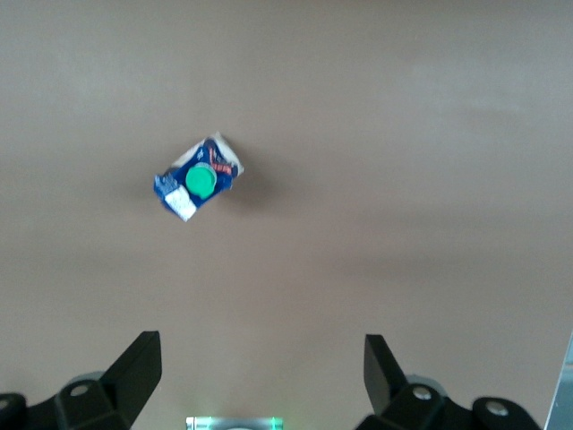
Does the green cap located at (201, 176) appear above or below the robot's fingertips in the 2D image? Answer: Above.
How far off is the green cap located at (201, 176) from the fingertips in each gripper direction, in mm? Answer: Left: 84 millimetres, up: 77 millimetres, forward: 237 millimetres.
